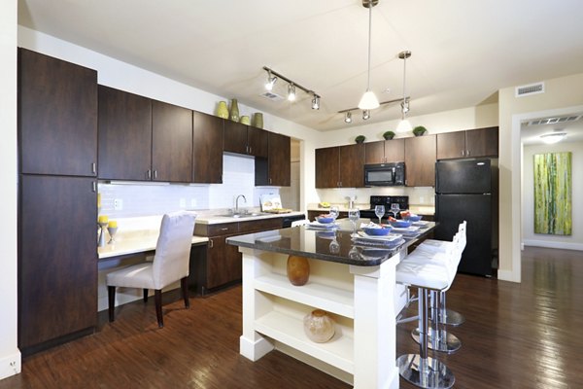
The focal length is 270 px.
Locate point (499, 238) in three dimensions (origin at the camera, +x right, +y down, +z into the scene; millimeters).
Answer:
(2875, 610, 3723)

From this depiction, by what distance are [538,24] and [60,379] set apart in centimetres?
437

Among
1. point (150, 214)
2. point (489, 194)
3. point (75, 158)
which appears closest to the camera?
point (75, 158)

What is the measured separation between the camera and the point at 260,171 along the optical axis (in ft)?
14.4

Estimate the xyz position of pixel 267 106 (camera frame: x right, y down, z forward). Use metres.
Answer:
(-0.38, -1.39, 4.27)

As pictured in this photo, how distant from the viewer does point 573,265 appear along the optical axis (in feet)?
14.3

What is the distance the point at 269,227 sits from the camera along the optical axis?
3.87m

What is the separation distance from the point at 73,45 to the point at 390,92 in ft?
11.8

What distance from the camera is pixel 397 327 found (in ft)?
7.84

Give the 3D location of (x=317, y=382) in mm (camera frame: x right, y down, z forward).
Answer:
(160, 1165, 1673)

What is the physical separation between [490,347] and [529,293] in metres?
1.70

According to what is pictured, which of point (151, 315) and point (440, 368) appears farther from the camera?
point (151, 315)

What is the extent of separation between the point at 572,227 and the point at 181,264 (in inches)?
297

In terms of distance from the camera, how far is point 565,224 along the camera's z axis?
18.6 feet

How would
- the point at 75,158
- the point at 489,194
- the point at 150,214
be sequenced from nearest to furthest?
the point at 75,158
the point at 150,214
the point at 489,194

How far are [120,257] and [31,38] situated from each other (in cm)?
201

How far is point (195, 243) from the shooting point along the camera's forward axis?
2967mm

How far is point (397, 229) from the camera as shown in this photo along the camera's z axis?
2.21m

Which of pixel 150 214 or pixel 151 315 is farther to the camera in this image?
pixel 150 214

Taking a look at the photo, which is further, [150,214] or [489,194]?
[489,194]

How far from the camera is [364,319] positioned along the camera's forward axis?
4.64ft

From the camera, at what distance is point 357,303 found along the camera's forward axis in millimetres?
1439

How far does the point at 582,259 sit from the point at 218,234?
6.31 meters
